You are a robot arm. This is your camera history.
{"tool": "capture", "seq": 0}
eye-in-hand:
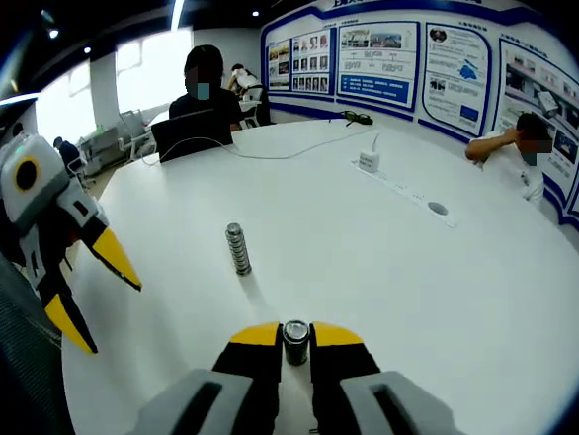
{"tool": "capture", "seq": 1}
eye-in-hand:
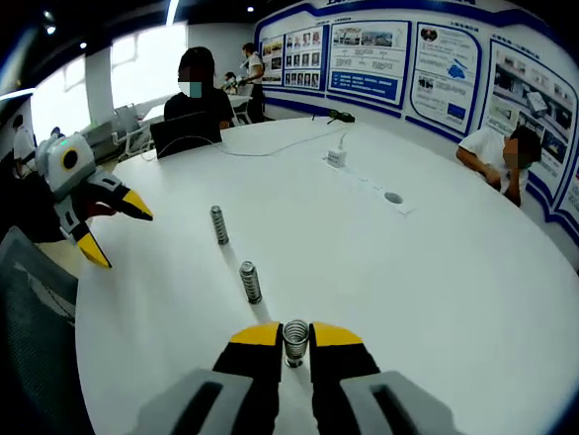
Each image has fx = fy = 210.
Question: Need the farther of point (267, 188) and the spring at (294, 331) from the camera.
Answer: point (267, 188)

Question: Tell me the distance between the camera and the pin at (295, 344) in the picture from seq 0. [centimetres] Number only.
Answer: 10.1

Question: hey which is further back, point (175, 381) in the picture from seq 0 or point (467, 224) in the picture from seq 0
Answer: point (467, 224) in the picture from seq 0

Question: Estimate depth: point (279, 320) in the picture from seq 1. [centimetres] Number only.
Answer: 19.1

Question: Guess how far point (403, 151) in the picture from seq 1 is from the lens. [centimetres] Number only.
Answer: 64.5

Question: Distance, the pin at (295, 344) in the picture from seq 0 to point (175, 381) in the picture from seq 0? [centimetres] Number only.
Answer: 11.0

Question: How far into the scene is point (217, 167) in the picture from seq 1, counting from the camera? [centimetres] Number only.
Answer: 47.4

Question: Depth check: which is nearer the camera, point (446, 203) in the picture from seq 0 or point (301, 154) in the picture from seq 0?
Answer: point (446, 203) in the picture from seq 0

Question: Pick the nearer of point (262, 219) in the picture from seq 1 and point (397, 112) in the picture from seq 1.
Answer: point (262, 219) in the picture from seq 1

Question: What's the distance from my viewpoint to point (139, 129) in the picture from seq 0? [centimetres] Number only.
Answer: 175.1

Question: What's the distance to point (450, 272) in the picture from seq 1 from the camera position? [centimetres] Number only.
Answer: 23.1

